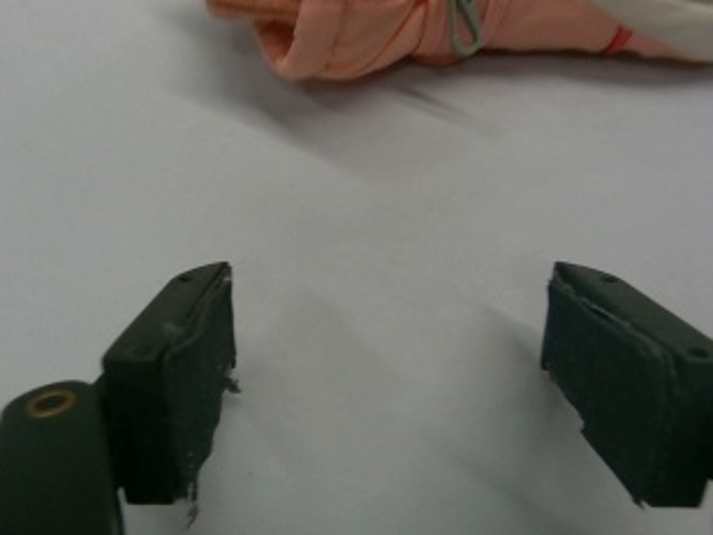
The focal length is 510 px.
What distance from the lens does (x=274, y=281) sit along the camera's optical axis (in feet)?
0.484

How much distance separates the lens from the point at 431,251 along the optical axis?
0.154 metres

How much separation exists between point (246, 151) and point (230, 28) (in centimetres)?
6.2

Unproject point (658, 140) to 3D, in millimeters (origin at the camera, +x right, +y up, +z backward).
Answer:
(107, 45, -179)

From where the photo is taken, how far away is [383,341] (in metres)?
0.141

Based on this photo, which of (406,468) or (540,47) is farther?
(540,47)

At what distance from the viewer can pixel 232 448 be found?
126 millimetres

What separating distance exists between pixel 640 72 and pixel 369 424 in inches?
6.65

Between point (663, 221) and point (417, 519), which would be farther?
point (663, 221)

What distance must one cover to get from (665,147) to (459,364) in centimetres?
11.2

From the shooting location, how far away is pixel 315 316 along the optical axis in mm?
143

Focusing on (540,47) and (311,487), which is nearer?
(311,487)

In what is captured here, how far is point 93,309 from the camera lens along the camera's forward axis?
0.463 feet

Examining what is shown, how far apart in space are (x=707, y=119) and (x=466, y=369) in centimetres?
13.5

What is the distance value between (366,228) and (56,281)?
0.305 ft

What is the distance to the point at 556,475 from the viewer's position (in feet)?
0.416

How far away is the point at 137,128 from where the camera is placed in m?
0.171

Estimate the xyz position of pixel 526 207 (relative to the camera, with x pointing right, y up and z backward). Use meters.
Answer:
(0.055, 0.019, -0.163)

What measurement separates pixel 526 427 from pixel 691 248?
0.081 meters

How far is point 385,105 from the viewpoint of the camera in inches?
7.12

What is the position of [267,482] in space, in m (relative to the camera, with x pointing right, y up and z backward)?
(-0.022, -0.053, -0.123)
